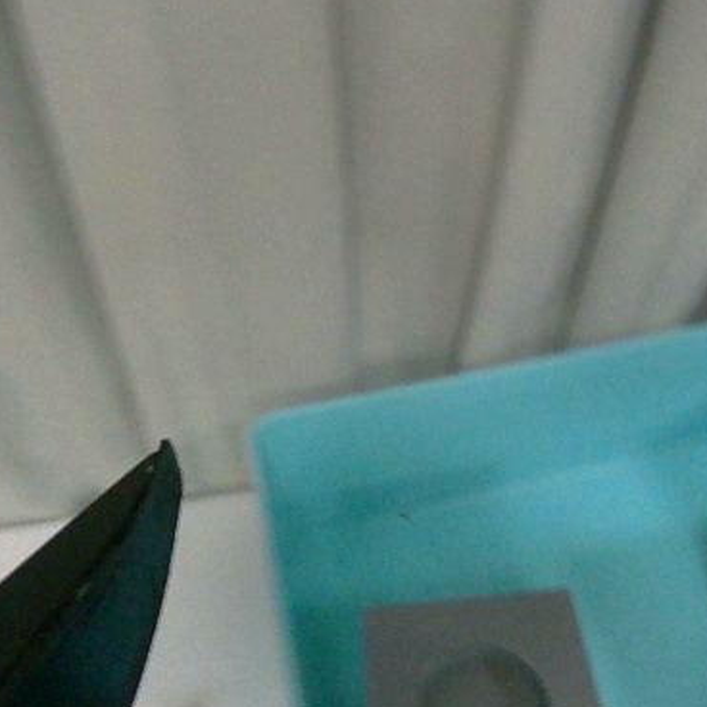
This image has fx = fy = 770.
[request] Does pointing the jaws straight at the box at (594, 473) require an upward or a downward shift in the gripper camera image?
[reply] down
[request] Lateral offset direction of the box at (594, 473) relative to the TCP: left or right?
[reply] right
[request] What distance along the pointing axis separates the jaws from the box at (594, 473), in inches? A rough figure will do. Leave out the unit.
[reply] 11
